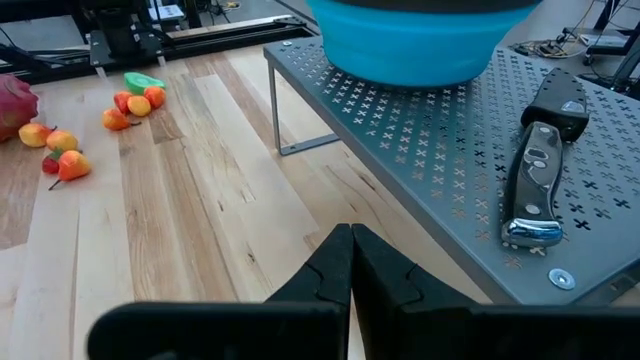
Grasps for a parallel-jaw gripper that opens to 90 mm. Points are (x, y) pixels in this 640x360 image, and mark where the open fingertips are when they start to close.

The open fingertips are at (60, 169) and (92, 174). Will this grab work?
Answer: Yes

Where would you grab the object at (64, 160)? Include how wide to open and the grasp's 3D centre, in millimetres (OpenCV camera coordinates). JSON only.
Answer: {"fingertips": [[48, 191], [98, 153]], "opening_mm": 73, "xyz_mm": [-294, -12, 383]}

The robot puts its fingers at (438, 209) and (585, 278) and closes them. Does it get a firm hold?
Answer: No

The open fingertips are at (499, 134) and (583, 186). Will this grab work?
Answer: Yes

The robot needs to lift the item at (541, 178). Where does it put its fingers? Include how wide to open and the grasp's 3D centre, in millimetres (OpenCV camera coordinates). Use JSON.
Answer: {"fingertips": [[484, 168], [580, 195]], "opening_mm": 46, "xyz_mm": [112, 0, 171]}

